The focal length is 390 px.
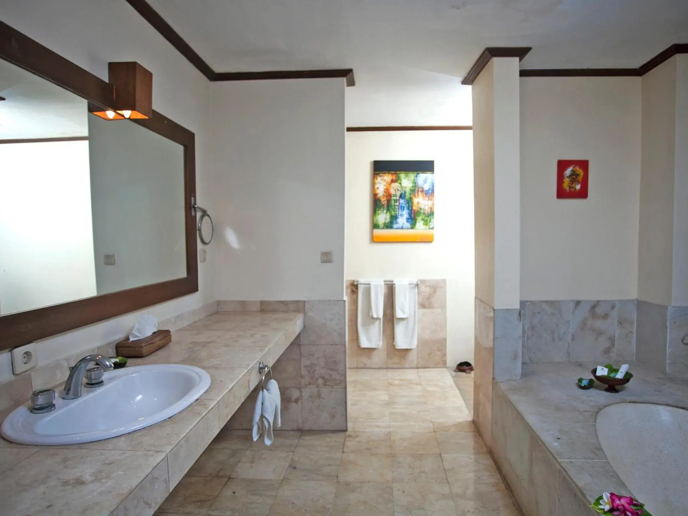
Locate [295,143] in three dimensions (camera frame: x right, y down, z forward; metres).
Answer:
(-0.32, -0.78, 2.70)

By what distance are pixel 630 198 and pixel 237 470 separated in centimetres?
306

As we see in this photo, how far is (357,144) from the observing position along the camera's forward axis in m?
3.96

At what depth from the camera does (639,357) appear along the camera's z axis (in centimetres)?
257

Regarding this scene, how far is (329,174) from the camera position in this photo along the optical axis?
8.77ft

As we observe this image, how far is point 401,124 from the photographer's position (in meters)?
3.85

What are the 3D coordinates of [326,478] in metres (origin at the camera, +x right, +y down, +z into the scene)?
(-0.09, 1.24, 2.22)

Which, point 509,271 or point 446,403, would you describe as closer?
point 509,271

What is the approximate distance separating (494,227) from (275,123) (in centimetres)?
160

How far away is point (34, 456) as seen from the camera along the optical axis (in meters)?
0.97

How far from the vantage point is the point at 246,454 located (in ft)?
8.16

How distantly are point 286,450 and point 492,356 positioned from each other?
4.68 ft

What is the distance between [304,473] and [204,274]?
1371 millimetres

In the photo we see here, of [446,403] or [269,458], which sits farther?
[446,403]

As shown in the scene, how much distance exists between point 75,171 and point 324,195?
145 centimetres

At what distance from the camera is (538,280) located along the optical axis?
8.66 feet

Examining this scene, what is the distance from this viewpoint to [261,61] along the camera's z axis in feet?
8.38

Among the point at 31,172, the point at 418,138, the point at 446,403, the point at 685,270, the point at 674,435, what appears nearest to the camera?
the point at 31,172

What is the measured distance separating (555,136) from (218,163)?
7.57ft

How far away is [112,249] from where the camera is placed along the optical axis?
1.72 m

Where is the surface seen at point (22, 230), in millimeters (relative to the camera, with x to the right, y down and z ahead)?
(-1038, -88, 1315)

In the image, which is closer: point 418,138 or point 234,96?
point 234,96

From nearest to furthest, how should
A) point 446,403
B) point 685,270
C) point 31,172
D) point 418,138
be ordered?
1. point 31,172
2. point 685,270
3. point 446,403
4. point 418,138
